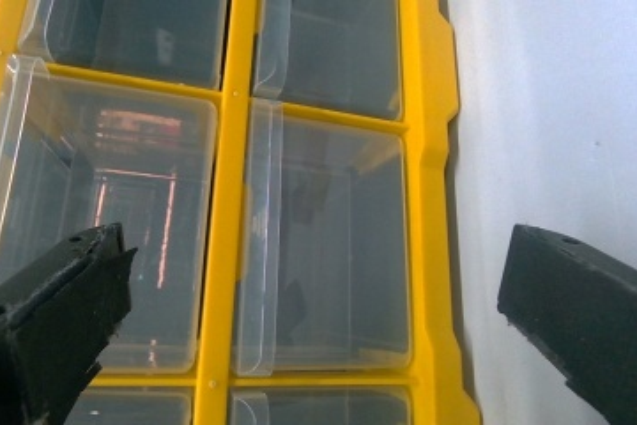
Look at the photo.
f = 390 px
Input: Roughly how long would you say the organizer at 322,310 is? [mm] Return JSON.
Output: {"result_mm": 113}
Input: The organizer at 322,310 — depth? [mm] Return JSON.
Output: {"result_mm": 169}
